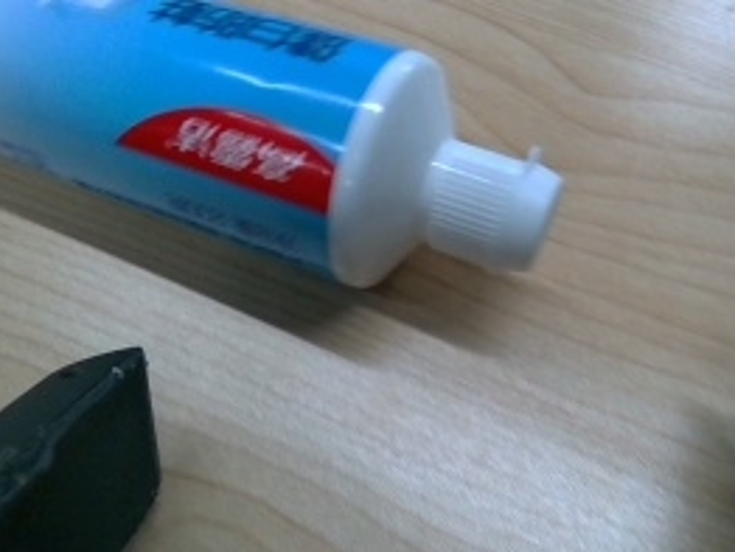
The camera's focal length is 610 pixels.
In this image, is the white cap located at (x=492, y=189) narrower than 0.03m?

Yes

